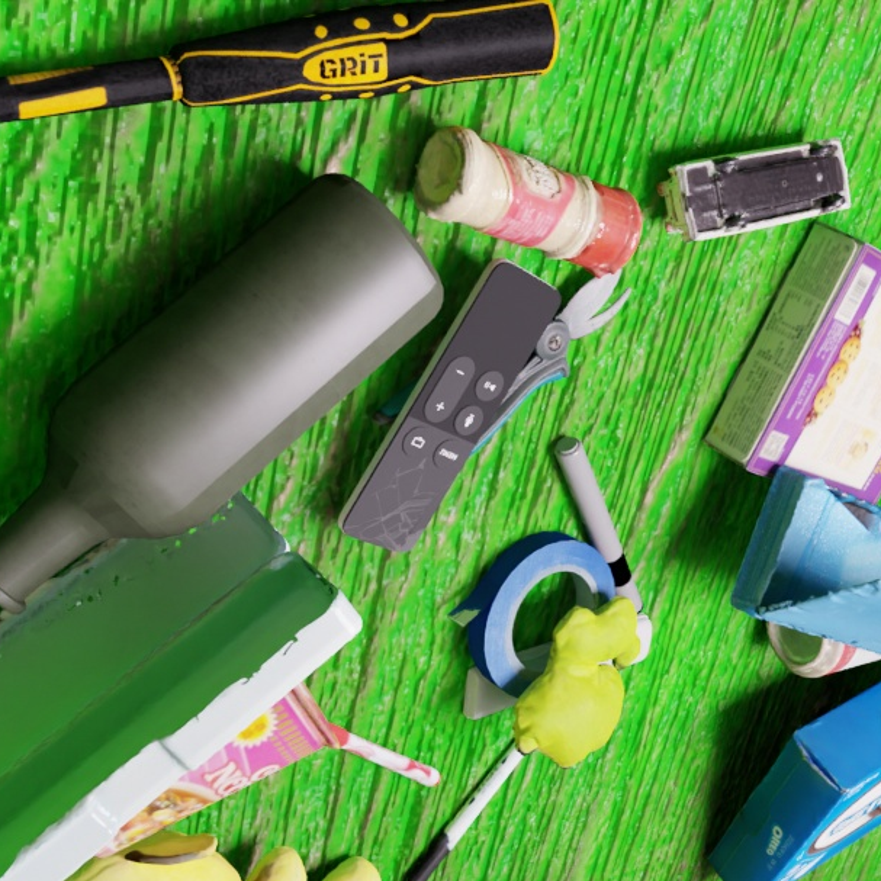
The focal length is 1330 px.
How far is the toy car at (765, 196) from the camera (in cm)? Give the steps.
Edge pixels: (665, 206), (847, 174)
Physical size parallel to the image plane ≈ 9.5 cm
Apparent size = √((847 - 665)² + (206 - 174)²) = 185 px
Distance from the camera = focal length × physical size / apparent size = 1330 × 9.5 / 185 = 68.3 cm
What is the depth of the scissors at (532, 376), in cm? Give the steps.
Edge pixels: (377, 419), (622, 275)
Physical size parallel to the image plane ≈ 13.7 cm
Apparent size = √((622 - 377)² + (419 - 275)²) = 284 px
Distance from the camera = focal length × physical size / apparent size = 1330 × 13.7 / 284 = 64.2 cm
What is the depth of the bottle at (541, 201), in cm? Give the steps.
Edge pixels: (417, 162), (639, 240)
Physical size parallel to the image plane ≈ 10.5 cm
Apparent size = √((639 - 417)² + (240 - 162)²) = 235 px
Distance from the camera = focal length × physical size / apparent size = 1330 × 10.5 / 235 = 59.4 cm
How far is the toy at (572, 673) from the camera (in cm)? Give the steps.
Edge pixels: (628, 599), (544, 755)
Physical size parallel to the image plane ≈ 9.8 cm
Apparent size = √((628 - 544)² + (755 - 599)²) = 177 px
Distance from the camera = focal length × physical size / apparent size = 1330 × 9.8 / 177 = 73.6 cm
